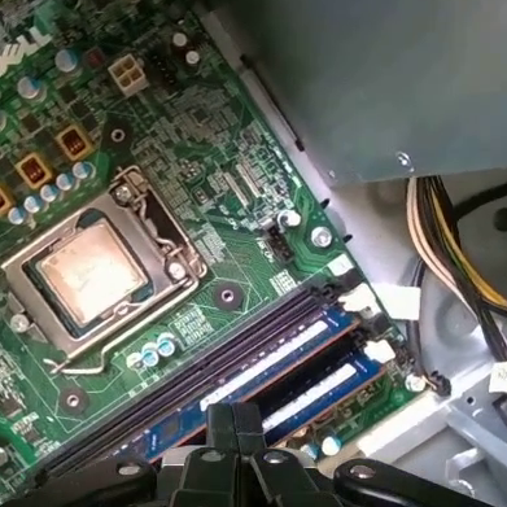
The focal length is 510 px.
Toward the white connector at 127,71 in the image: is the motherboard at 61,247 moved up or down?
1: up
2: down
1
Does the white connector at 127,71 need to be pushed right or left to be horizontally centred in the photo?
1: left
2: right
2
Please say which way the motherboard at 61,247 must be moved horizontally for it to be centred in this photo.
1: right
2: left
1
